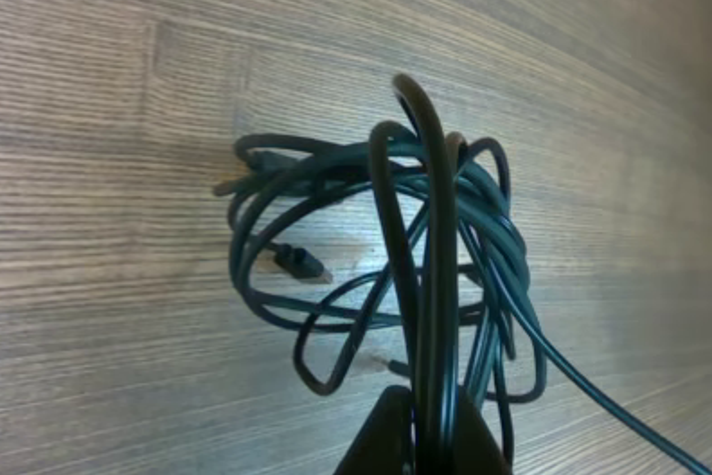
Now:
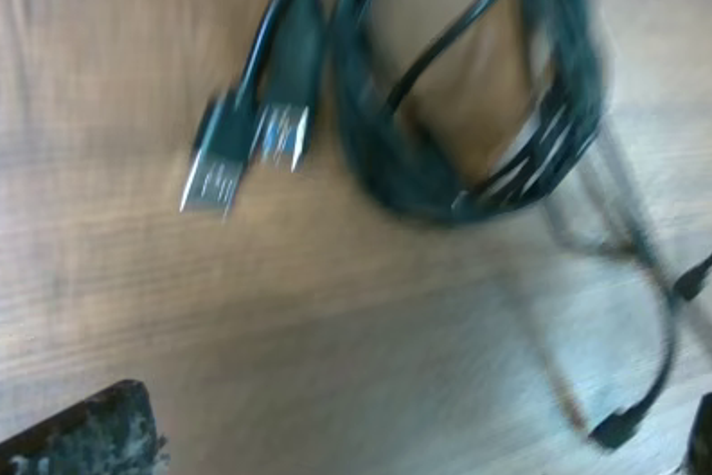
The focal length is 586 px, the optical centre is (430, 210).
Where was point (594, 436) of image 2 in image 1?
hidden
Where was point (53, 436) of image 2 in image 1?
on the gripper
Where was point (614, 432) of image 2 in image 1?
hidden
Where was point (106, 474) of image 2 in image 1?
on the gripper
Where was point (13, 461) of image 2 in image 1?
on the gripper
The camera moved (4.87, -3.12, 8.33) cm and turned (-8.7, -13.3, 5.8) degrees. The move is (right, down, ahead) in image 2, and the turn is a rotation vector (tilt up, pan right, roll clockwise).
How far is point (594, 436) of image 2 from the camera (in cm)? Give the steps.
In image 1: hidden, so can't triangulate
Depth by eye: about 26.1 cm
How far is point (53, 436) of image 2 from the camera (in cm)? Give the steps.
In image 1: it moves with the camera, so can't triangulate
Depth by eye: about 7.1 cm
